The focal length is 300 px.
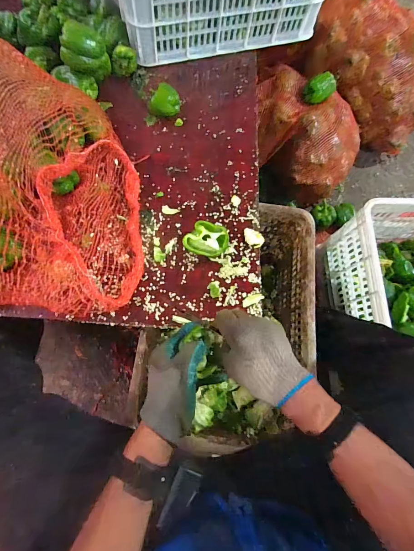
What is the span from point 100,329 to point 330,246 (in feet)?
2.215

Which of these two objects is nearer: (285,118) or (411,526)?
(411,526)

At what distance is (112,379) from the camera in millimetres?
812

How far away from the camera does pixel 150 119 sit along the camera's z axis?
0.683 metres

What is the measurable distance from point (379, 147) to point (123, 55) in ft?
2.750

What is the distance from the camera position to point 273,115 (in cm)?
83.8

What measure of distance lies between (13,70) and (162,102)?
277 mm

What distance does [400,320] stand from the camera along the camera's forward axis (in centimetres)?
69.2

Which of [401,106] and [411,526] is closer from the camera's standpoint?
[411,526]

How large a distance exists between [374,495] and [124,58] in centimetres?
89.8

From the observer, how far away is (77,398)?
80.3 centimetres

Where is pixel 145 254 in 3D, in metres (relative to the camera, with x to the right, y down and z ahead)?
(-0.118, -0.041, 0.571)

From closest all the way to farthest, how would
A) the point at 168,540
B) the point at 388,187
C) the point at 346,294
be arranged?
the point at 168,540, the point at 346,294, the point at 388,187

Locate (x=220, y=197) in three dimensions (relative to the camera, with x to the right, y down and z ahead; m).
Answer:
(0.028, -0.162, 0.621)

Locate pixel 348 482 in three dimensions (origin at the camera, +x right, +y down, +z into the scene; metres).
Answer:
(0.157, 0.229, 0.342)

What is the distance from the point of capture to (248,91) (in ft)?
2.374

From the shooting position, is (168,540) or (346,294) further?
(346,294)

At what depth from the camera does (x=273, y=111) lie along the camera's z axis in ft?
2.756

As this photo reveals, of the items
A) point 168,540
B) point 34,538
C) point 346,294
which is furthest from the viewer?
point 346,294

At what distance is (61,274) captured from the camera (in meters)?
0.503

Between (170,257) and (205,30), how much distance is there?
57.2 centimetres

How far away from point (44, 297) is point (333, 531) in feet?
1.728

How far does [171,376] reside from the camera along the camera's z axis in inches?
15.55
